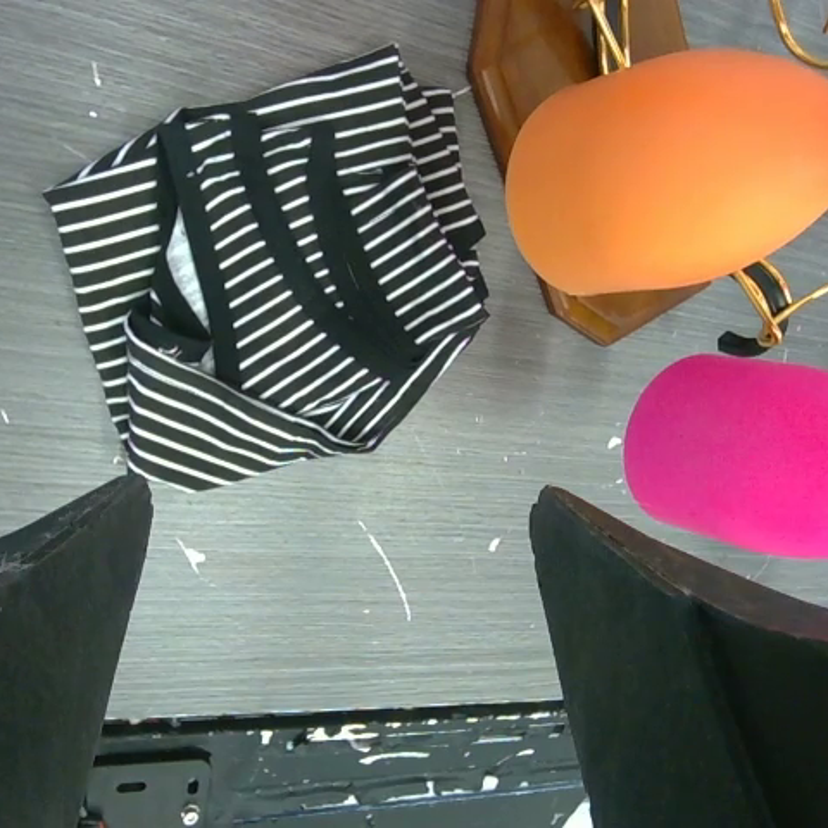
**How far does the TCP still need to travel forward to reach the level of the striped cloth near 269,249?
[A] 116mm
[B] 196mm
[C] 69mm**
B

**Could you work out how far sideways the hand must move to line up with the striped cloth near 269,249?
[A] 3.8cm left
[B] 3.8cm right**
A

